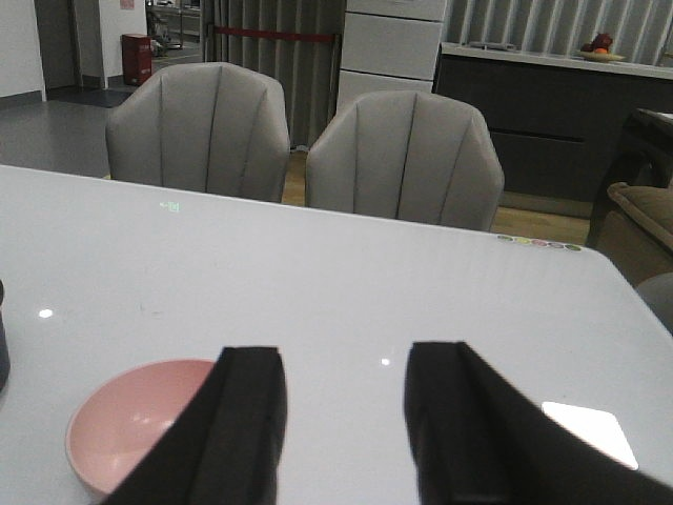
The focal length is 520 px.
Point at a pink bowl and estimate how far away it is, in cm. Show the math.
Location: (122, 420)
Edge pixels: (76, 472), (174, 361)
Size in pixels = sqrt((174 - 76)^2 + (472 - 361)^2) = 148 px
Physical size: about 10.6 cm
Depth = focal length * physical size / size in pixels = 520 * 10.6 / 148 = 37.2 cm
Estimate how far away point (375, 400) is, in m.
0.490
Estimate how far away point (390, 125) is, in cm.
127.3
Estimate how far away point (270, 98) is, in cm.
130.4
